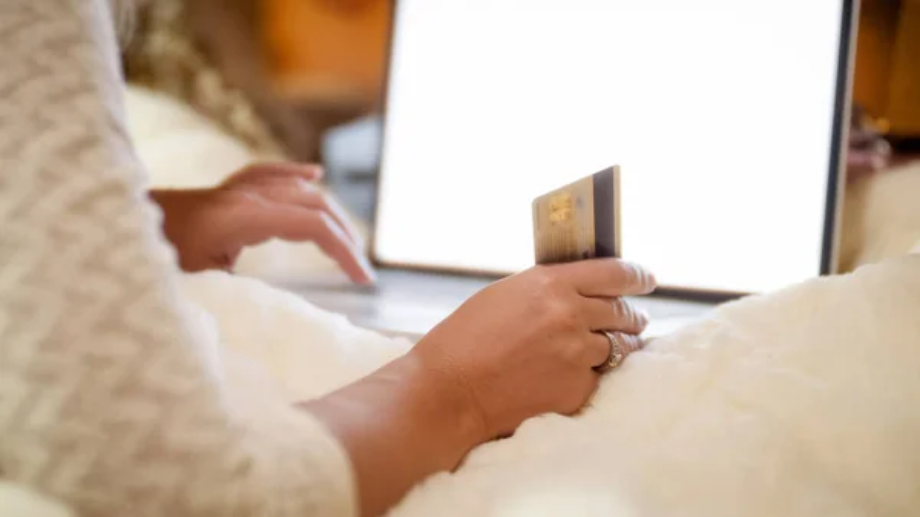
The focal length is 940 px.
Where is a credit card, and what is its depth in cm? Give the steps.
Position in the image: (578, 220)
Endpoints: (535, 260), (618, 183)
Size in the image = √((618 - 535)² + (260 - 183)²) = 113 px
Physical size ≈ 5.8 cm
Depth = focal length × physical size / size in the image = 940 × 5.8 / 113 = 48.2 cm
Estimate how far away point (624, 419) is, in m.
0.446
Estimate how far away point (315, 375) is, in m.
0.490
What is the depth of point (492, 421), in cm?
46.2
